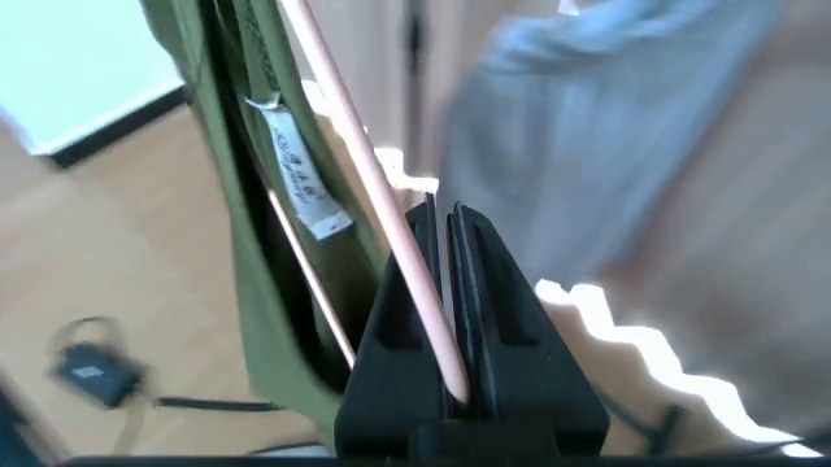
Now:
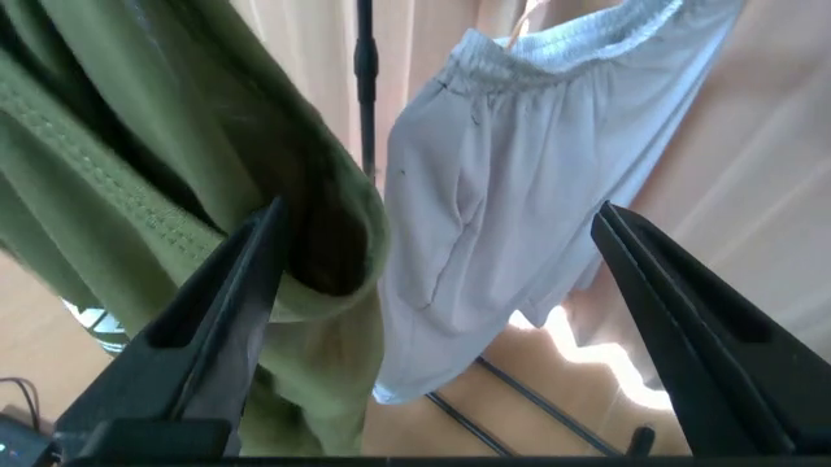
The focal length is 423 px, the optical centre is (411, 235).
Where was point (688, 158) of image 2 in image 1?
[732, 140]
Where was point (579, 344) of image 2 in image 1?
[616, 323]
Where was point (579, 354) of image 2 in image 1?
[611, 334]
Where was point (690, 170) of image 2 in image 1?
[733, 152]
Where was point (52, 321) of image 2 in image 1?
[125, 273]
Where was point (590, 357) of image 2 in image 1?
[622, 337]
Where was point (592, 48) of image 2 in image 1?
[629, 30]
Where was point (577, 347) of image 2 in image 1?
[613, 326]
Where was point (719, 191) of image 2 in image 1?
[763, 174]
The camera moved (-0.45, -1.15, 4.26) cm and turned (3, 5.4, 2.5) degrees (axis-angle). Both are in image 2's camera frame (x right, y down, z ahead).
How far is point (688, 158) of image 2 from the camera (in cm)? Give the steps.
Match in image 1: (732, 140)
Lens distortion: small
Corrected for the turn = (732, 140) rotated by (-3, -5.4, -2.5) degrees = (667, 156)
Disparity in x = 667 - 688 = -21 px
Pixels from centre = 667 - 411 = 256 px
Depth = (focal length * move right - pixels from centre * move ahead) / disparity = (423 * (-0.45) - 256 * 4.26) / (-21) = (-190.35 - 1090.56) / (-21) = -1280.91 / (-21) = 61.0 cm
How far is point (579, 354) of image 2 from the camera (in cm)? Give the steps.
Match in image 1: (611, 334)
Lens distortion: small
Corrected for the turn = (611, 334) rotated by (-3, -5.4, -2.5) degrees = (571, 345)
Disparity in y = 345 - 354 = -9 px, too small to triangulate
Estimated depth: about 109.1 cm
